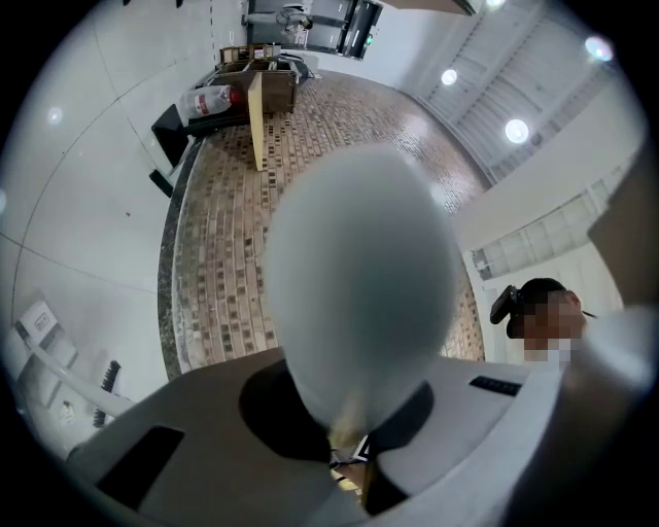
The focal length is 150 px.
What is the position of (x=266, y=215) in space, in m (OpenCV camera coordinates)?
(-0.424, -0.290, 0.958)

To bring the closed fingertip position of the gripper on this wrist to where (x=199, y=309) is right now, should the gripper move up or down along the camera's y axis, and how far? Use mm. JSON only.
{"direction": "down", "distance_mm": 223}

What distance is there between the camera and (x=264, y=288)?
0.82 meters

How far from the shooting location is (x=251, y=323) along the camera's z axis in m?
0.74

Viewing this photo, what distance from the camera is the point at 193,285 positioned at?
0.72 m

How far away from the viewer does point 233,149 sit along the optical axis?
1.07 m

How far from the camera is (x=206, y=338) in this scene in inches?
25.84

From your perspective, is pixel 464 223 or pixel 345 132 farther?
pixel 345 132

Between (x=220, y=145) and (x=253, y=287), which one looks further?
(x=220, y=145)

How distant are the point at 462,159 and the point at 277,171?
3.73m

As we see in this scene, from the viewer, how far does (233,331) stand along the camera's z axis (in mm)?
707

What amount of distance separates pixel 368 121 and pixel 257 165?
70.65 inches

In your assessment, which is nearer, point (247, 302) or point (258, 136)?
point (247, 302)

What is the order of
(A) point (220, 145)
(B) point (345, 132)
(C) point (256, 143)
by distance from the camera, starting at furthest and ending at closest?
(B) point (345, 132), (A) point (220, 145), (C) point (256, 143)

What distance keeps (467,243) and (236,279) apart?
6.479 ft

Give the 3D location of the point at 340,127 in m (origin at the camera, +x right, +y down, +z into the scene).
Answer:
(0.112, -1.580, 1.519)

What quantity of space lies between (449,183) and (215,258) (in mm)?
2673

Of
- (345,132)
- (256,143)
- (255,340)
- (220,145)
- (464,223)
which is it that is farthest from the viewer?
(345,132)

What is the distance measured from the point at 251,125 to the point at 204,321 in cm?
121.1

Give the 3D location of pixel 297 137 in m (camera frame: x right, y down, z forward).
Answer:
(-0.333, -1.209, 1.285)

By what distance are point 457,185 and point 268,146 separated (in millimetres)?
2479

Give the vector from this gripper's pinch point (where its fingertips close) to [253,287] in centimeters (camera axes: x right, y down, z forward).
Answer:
(-43.6, 10.3, 69.7)

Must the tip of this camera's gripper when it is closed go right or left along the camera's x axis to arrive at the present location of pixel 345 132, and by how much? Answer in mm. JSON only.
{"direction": "right", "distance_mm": 161}

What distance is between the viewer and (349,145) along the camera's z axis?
1.41m

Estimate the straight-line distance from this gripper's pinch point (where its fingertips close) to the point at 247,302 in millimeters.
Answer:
829

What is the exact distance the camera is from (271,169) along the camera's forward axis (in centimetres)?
108.7

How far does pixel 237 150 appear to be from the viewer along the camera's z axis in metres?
1.08
